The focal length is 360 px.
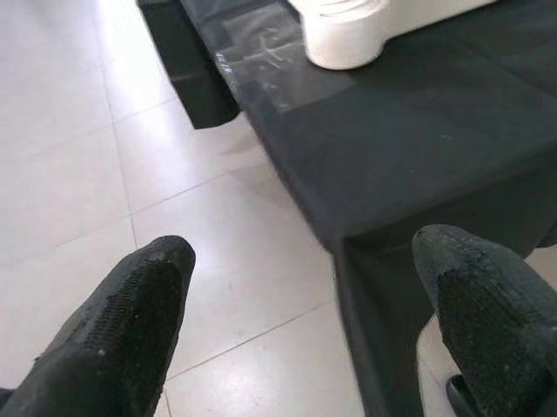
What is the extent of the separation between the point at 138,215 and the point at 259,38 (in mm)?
949

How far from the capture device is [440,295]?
85 mm

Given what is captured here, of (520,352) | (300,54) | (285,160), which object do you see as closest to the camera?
(520,352)

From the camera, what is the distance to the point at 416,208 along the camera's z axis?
192 mm

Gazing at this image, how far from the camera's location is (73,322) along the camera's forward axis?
65 millimetres

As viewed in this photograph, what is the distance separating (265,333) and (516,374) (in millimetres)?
841

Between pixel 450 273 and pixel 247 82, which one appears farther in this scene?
pixel 247 82

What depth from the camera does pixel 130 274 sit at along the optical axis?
7.5 cm

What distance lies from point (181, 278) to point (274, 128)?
17.1cm

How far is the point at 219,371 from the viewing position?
0.824m

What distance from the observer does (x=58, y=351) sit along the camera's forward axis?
0.195ft

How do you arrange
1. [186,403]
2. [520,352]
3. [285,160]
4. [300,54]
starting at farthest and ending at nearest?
[186,403]
[300,54]
[285,160]
[520,352]

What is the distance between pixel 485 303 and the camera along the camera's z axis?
0.224 feet

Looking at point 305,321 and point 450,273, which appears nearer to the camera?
point 450,273

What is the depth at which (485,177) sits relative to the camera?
7.78 inches

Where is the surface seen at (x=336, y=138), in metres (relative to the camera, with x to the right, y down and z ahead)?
(0.034, -0.048, 0.228)

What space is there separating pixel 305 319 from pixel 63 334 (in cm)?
83.7

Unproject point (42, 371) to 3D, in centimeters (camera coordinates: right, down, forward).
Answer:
(-3.8, 2.5, 5.6)

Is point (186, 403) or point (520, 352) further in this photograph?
point (186, 403)

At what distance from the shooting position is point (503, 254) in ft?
0.248

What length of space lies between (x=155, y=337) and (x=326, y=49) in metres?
0.235

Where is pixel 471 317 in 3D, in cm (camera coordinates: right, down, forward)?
(3.9, 2.1, 7.3)
